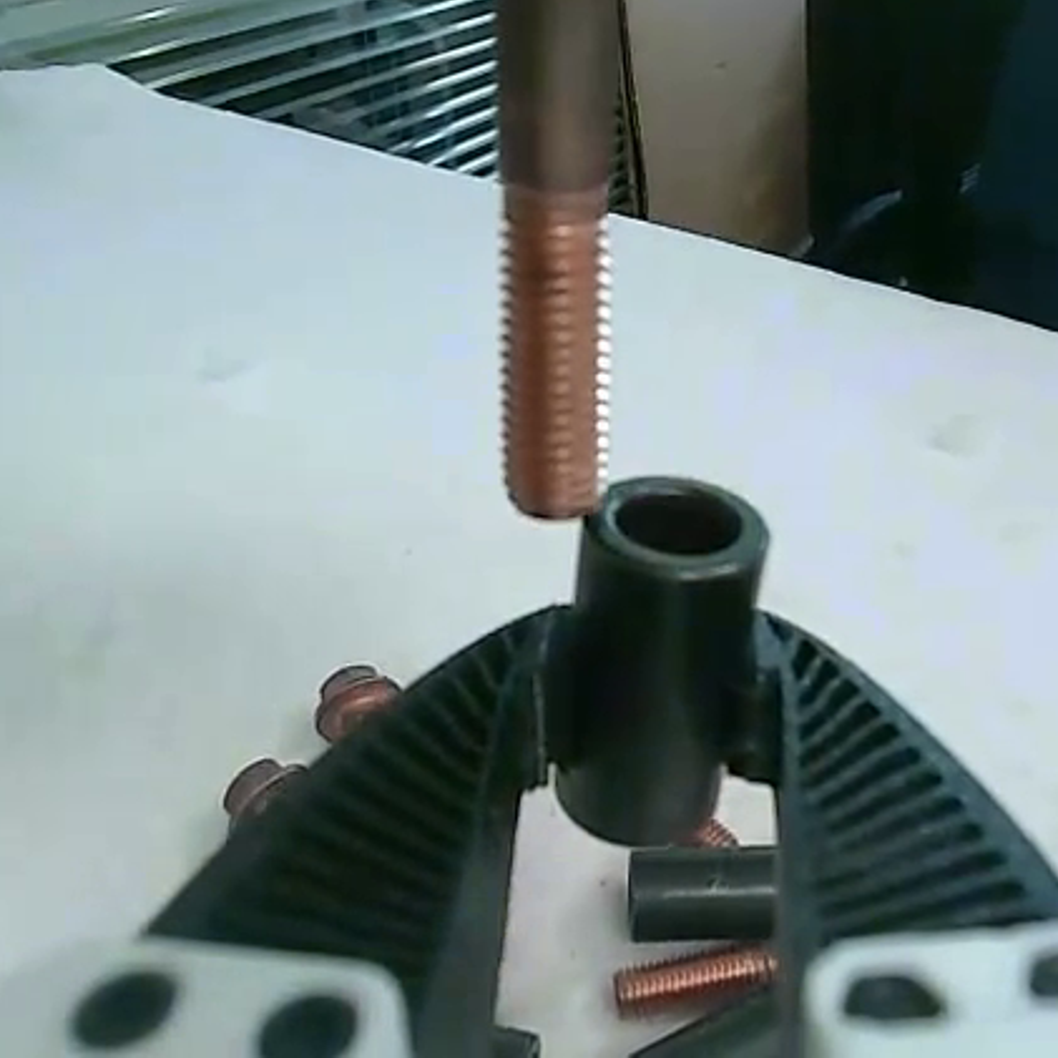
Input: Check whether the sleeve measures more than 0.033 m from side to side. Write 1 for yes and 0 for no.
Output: 0
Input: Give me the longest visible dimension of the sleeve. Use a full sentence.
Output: Measured along its longest side, the sleeve is about 0.042 m.
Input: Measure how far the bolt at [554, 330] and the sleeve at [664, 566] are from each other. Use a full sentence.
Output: Measured in 3D, the distance from the bolt to the sleeve is 0.029 m.
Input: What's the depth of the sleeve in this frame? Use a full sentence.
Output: Relative to the camera, the sleeve sits at a depth of 0.114 m.
